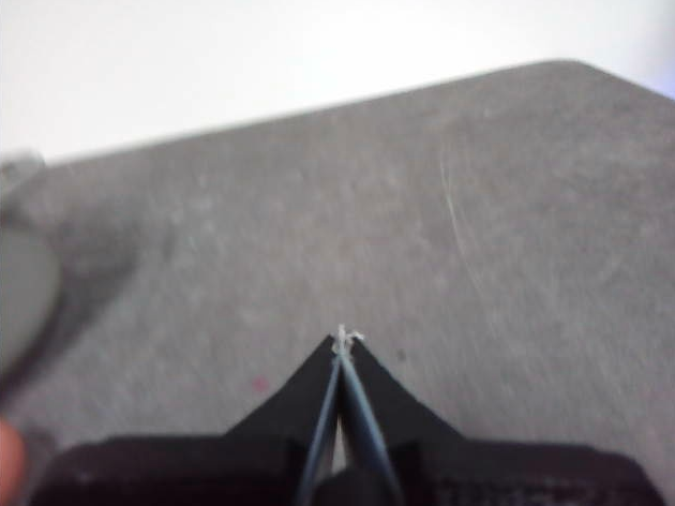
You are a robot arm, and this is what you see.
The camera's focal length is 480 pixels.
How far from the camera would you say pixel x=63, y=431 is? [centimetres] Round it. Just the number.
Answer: 29
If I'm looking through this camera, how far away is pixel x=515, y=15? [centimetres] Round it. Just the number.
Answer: 69
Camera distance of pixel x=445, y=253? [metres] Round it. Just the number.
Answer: 0.37
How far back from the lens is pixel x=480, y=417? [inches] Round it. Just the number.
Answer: 10
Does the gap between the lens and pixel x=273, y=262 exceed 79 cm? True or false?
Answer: False
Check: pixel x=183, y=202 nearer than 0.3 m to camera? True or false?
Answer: False
